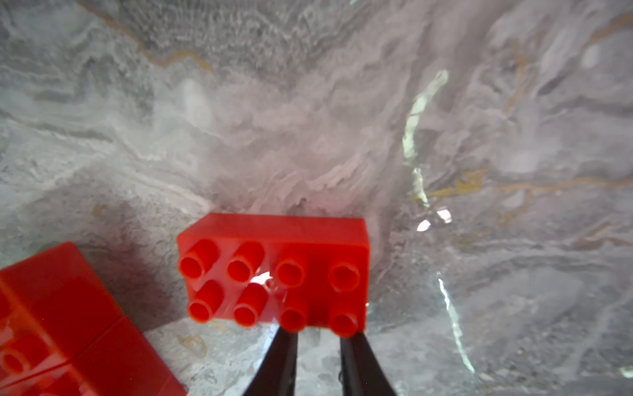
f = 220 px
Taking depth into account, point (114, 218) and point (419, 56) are 13.4 centimetres apart.
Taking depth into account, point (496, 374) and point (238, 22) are 16.5 centimetres apart.
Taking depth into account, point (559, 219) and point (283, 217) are 9.8 centimetres apart.
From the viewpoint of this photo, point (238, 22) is 7.1 centimetres away.
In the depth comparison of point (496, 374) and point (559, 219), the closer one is point (559, 219).
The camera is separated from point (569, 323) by 8.7 centimetres.
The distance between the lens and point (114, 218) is 9.8 centimetres.
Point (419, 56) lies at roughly 6.8 centimetres from the camera.
